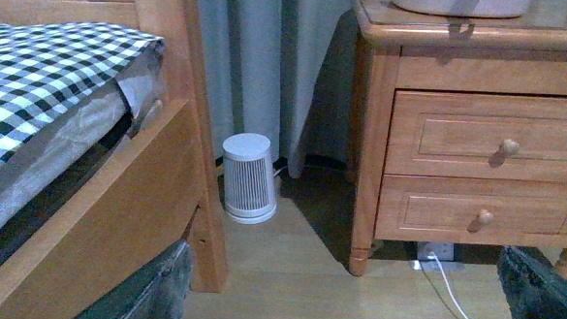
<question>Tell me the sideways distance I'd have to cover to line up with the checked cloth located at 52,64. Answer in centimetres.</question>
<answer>The TCP must translate sideways to align with the checked cloth located at 52,64, by 24.5 centimetres to the left.</answer>
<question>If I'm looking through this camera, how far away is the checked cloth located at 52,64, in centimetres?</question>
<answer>The distance from the camera to the checked cloth located at 52,64 is 35.2 centimetres.</answer>
